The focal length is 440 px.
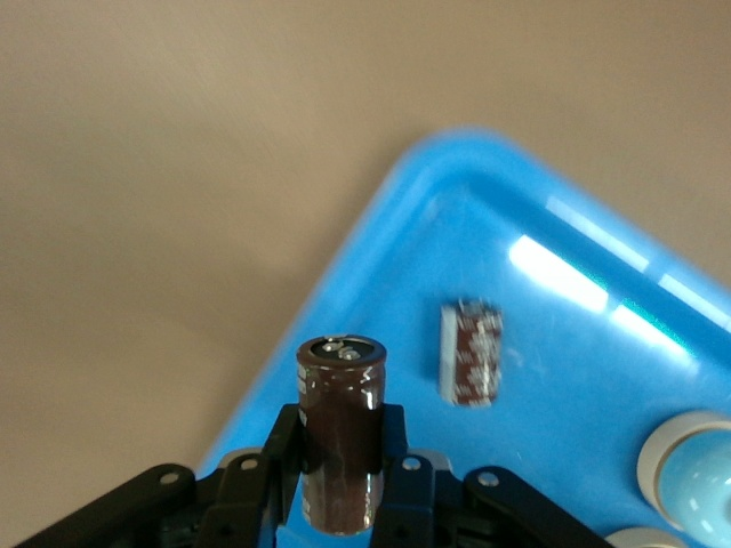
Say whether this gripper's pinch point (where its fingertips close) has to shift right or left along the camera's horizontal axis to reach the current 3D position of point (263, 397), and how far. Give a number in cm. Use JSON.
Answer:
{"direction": "left", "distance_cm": 4.0}

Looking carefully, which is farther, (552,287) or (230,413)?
(230,413)

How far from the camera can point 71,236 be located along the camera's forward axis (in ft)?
0.785

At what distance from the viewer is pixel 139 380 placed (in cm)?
24.9

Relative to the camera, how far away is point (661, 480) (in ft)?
0.729

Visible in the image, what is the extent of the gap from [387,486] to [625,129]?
0.204 metres

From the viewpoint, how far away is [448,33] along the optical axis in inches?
8.40

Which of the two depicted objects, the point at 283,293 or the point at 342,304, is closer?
the point at 342,304

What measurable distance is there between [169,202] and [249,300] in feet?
0.219

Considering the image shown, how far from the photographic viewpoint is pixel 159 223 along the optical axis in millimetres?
235

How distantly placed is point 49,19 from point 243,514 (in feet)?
0.859

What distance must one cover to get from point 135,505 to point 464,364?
14.4 centimetres

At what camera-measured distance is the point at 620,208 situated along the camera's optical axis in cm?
22.1

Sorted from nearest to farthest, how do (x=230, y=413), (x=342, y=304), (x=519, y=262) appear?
(x=342, y=304)
(x=519, y=262)
(x=230, y=413)

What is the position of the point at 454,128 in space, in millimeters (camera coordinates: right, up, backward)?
(42, 75, -219)

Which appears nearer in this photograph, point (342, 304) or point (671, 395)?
point (342, 304)

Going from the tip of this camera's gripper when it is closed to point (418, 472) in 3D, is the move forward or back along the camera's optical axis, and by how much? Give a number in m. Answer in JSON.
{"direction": "back", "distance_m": 0.050}

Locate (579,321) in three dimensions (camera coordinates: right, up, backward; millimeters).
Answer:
(109, -22, -229)

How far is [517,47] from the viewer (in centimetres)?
21.2

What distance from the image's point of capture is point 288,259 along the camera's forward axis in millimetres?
234

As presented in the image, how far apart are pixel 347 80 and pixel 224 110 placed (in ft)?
0.212

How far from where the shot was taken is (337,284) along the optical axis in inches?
7.96

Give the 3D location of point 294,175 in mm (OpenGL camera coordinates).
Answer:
(-39, 53, -227)

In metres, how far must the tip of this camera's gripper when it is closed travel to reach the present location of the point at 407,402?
0.082

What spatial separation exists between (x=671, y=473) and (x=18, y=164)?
37.4 centimetres

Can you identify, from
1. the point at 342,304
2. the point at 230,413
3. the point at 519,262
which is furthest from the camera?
the point at 230,413

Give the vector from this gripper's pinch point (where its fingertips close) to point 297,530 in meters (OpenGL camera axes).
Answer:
(-0.031, -0.083, -0.090)
